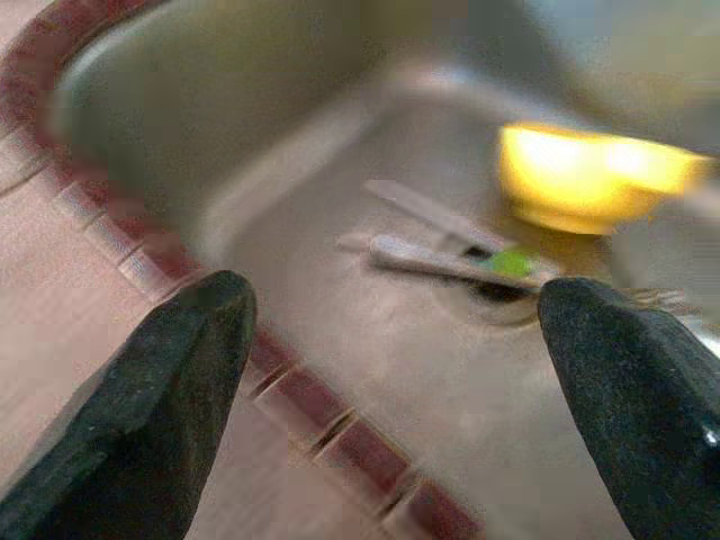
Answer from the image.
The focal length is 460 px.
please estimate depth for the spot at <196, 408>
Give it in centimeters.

6.8 cm

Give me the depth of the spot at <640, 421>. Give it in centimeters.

6.6 cm

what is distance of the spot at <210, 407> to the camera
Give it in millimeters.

74 mm

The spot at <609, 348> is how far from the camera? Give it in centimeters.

7.3 cm

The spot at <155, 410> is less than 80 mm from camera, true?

yes

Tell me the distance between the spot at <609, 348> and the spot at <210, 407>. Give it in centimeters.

6.6 cm

